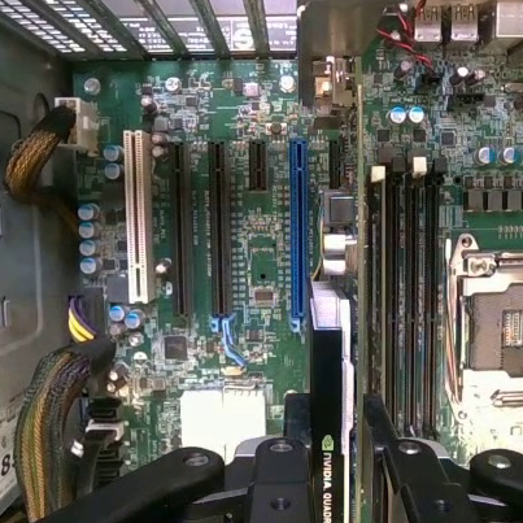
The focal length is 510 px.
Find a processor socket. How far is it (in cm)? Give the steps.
Pixel: (518, 316)
Opposite edges: (515, 405), (519, 252)
Span in the image = √((519 - 515)² + (405 - 252)²) = 153 px
Actual span ≈ 8.2 cm
Depth = focal length × actual span / span in the image = 510 × 8.2 / 153 = 27.3 cm
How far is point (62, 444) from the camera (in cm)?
19.9
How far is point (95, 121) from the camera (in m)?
0.257
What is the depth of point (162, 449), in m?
0.277
